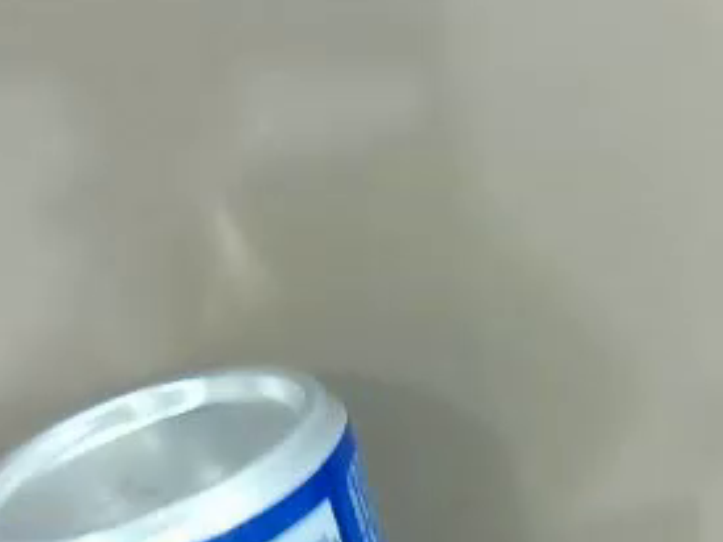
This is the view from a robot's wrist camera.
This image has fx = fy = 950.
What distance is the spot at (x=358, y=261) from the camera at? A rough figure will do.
0.15 meters or so.
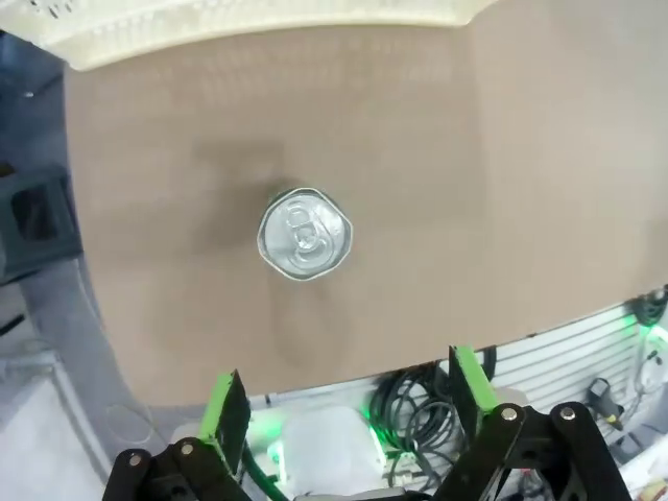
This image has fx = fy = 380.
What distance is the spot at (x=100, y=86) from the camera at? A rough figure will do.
0.28 meters or so.
